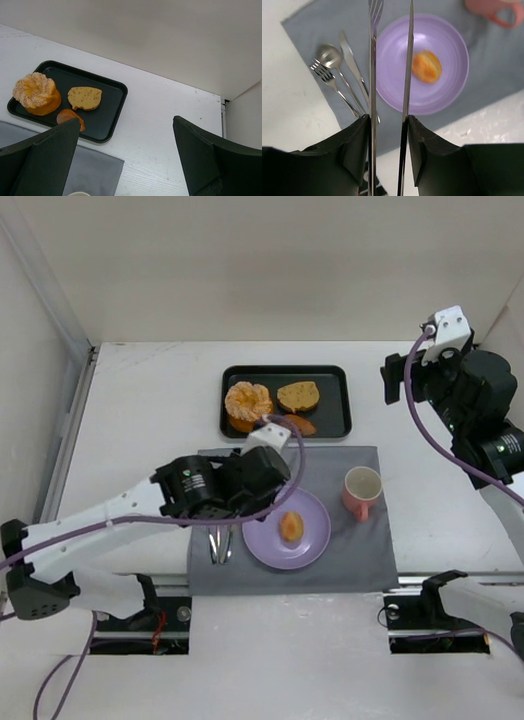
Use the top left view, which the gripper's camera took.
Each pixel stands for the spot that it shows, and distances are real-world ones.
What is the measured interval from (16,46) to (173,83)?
65.5 cm

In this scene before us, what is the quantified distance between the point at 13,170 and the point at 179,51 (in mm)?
571

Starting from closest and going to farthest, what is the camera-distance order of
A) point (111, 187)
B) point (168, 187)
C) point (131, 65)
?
1. point (111, 187)
2. point (168, 187)
3. point (131, 65)

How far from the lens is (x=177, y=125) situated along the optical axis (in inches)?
5.22

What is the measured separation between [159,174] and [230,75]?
1.401ft

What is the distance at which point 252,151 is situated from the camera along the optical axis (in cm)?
6.3

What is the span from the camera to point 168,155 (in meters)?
0.514

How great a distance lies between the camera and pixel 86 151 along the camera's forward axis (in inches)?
18.49

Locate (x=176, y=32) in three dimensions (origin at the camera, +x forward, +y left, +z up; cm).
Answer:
(50.5, -13.9, 21.1)

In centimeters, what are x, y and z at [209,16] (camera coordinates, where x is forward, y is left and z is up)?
(44.2, -21.3, 22.8)

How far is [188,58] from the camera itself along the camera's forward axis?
22.56 inches

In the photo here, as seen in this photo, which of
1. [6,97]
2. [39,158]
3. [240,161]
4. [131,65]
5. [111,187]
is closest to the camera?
[240,161]

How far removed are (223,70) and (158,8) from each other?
1.029ft

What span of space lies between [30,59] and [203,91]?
2.333 ft

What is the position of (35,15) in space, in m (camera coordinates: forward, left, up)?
(0.606, 0.364, 0.317)

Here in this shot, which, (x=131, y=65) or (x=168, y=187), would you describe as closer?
(x=168, y=187)

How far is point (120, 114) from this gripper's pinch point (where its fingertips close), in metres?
0.390

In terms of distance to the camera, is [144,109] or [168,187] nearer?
[168,187]

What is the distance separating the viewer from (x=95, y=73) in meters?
0.637

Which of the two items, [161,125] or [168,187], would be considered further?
[161,125]

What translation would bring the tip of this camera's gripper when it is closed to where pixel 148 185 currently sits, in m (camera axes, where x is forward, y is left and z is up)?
(0.308, -0.053, -0.229)

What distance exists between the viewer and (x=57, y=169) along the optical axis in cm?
10.8

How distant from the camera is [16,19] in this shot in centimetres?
64.9

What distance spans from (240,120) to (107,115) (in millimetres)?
493

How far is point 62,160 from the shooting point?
115 millimetres

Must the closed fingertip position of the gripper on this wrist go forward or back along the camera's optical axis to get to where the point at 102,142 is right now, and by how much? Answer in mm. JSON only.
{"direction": "forward", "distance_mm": 332}

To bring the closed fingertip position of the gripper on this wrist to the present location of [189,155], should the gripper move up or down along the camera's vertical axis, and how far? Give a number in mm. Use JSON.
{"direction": "down", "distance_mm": 17}
